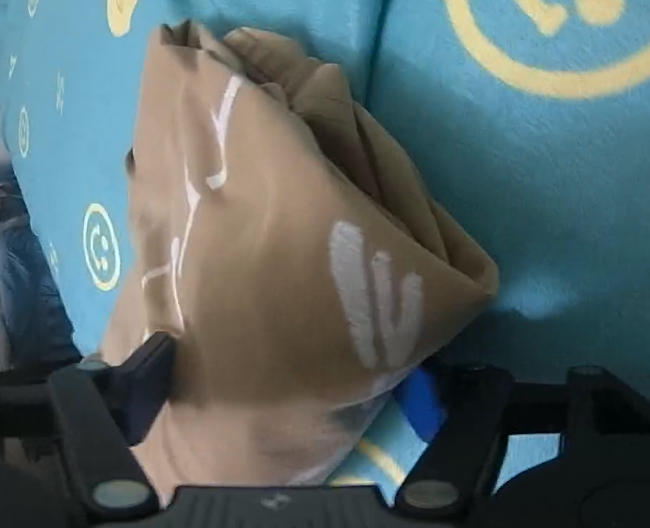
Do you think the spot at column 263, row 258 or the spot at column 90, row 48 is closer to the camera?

the spot at column 263, row 258

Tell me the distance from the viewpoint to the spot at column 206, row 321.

5.1 in

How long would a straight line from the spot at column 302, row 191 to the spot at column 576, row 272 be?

2.9 in

